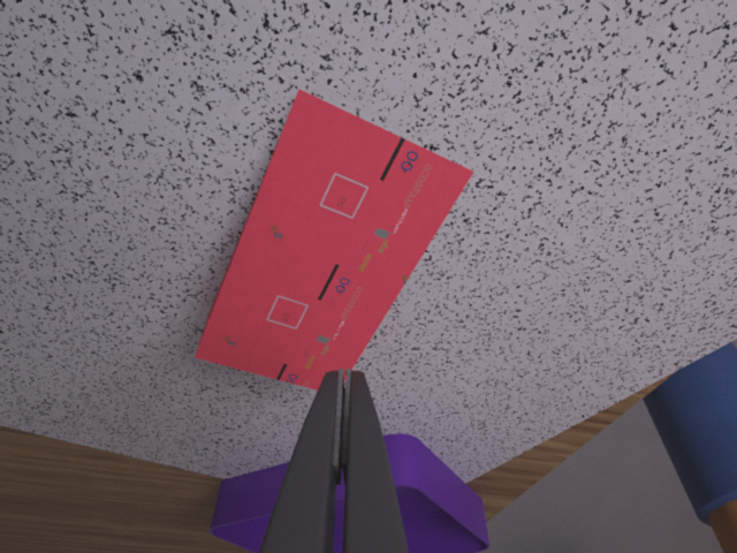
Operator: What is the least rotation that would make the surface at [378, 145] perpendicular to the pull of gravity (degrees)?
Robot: 12
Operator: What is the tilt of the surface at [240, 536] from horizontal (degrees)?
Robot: 90
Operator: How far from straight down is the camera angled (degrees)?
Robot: 44
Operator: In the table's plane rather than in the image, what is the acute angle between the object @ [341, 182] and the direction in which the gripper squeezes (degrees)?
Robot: 62
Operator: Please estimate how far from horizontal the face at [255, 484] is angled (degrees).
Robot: 90
